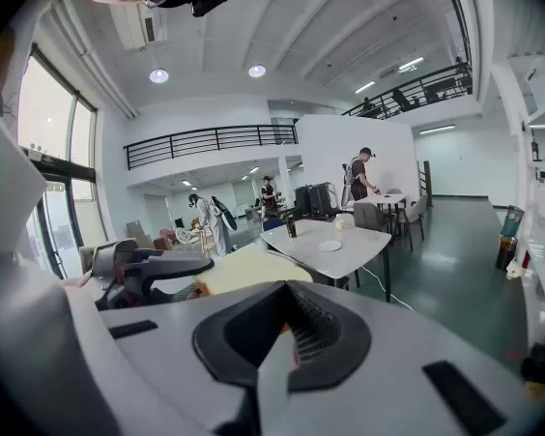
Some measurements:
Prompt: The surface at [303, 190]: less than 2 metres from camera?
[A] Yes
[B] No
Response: B

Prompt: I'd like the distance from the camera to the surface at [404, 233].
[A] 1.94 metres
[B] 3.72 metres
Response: A

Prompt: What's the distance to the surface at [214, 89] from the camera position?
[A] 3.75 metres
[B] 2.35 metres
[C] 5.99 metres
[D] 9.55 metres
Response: A

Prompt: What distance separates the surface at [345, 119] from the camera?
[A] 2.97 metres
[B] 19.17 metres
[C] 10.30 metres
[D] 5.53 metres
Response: A

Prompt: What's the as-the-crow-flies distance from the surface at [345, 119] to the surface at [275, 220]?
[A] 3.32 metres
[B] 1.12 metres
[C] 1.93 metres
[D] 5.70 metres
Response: A

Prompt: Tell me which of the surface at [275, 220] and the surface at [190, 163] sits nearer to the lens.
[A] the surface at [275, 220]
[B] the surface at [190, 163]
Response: A

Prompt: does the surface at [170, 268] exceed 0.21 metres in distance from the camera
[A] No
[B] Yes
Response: A

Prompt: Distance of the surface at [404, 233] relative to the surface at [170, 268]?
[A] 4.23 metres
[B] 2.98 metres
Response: B

